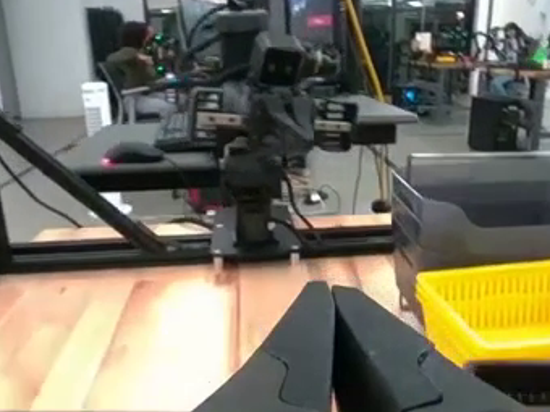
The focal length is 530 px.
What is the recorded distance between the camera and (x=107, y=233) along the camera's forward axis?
84.8 centimetres

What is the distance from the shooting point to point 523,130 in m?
4.459

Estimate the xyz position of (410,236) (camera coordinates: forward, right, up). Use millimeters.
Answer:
(482, 125, -29)

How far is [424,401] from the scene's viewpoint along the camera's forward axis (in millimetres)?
59

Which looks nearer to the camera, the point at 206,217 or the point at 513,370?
the point at 513,370

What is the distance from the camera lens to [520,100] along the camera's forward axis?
175.52 inches

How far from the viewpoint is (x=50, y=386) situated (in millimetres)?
481

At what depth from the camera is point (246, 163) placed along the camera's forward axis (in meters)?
0.690

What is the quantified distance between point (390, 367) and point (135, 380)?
0.468 meters

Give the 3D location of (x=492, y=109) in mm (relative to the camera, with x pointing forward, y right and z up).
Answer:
(4676, 1965, 875)

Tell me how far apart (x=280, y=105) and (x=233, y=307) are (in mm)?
241

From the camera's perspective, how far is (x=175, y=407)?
1.474 ft

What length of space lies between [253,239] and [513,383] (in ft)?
1.534

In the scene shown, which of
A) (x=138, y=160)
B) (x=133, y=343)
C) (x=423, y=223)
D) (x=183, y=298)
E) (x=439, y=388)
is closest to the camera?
(x=439, y=388)

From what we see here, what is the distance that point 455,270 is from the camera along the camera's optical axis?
42.0 centimetres

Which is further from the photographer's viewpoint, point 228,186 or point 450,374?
point 228,186

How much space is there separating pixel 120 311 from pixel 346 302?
1.865ft

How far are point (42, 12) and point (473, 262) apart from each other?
5841 millimetres

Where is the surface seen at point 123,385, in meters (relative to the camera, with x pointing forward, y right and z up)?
(0.481, -0.139, -0.166)

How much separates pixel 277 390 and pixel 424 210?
0.388 m

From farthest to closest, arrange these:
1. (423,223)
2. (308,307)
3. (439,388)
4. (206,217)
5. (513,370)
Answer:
1. (206,217)
2. (423,223)
3. (513,370)
4. (308,307)
5. (439,388)

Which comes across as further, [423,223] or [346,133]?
[346,133]

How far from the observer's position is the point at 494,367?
0.306m
